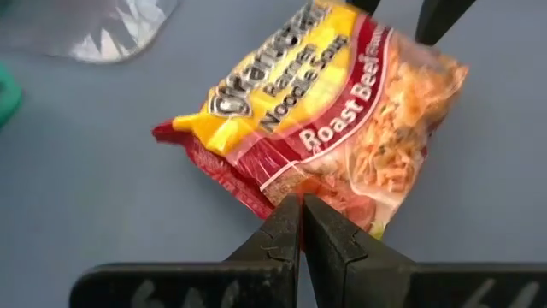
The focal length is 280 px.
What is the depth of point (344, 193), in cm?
10.6
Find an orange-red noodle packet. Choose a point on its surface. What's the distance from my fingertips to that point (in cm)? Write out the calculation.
Where the fingertips would meet: at (301, 205), depth ≈ 11.0 cm
Orange-red noodle packet: at (316, 121), depth ≈ 11.6 cm
Forward = object depth - fingertip depth = 11.6 - 11.0 = 0.6 cm
Right of the fingertips ≈ 0.7 cm
Down from the fingertips ≈ -3.4 cm
Total distance = √(forward² + right² + down²) = √(0.6² + 0.7² + (-3.4)²) = 3.5 cm
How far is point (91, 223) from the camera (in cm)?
12.9
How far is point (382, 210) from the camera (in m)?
0.104
